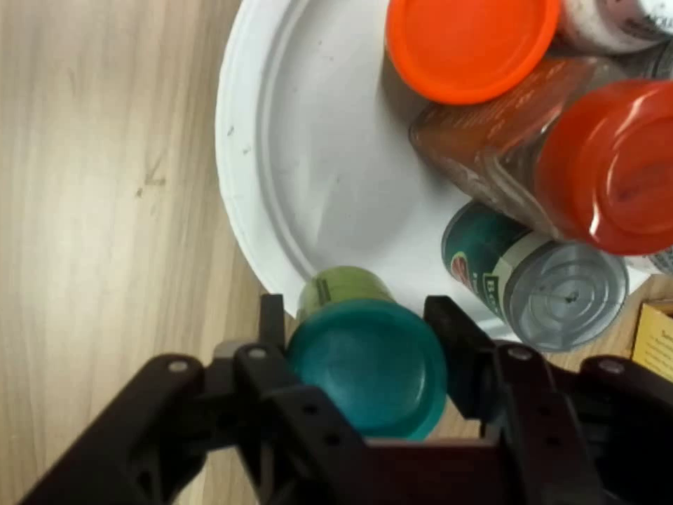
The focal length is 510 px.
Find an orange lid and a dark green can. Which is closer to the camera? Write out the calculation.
Orange lid: at (467, 46), depth ≈ 16.3 cm
Dark green can: at (552, 285), depth ≈ 18.4 cm
Comparison: 16.3 < 18.4
Answer: orange lid
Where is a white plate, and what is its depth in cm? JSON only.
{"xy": [336, 200], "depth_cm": 23.3}
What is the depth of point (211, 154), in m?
0.23
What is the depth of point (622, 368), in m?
0.12
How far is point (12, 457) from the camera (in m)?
0.27
